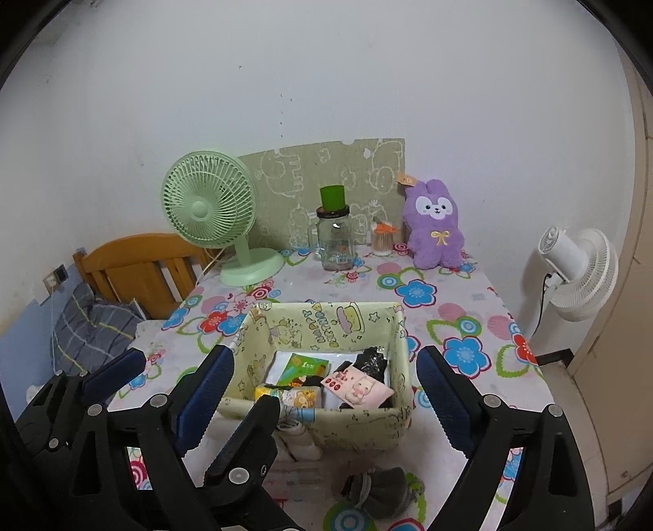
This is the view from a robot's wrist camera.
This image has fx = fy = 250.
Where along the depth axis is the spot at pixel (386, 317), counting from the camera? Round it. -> 0.31 metres.
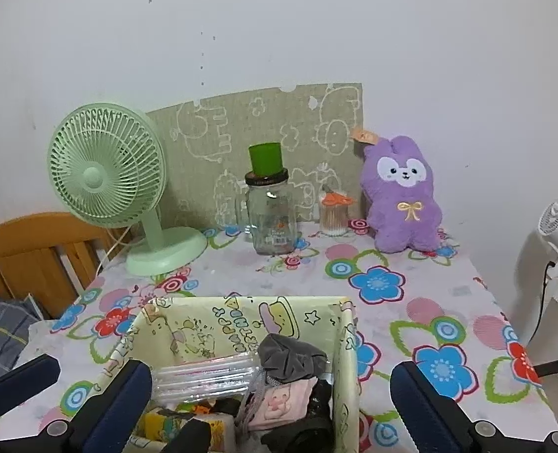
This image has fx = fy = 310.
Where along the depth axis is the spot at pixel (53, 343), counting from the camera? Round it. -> 0.36 metres.
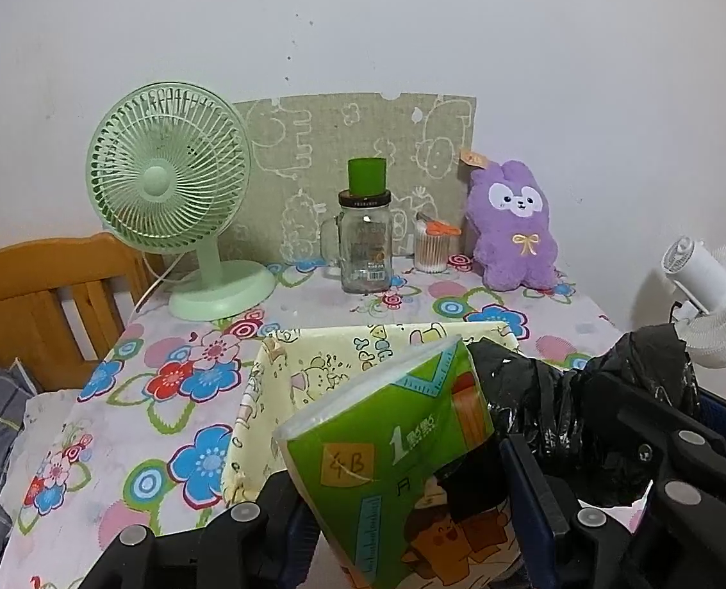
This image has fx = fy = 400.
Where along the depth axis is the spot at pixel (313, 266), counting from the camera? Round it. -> 0.67 metres.
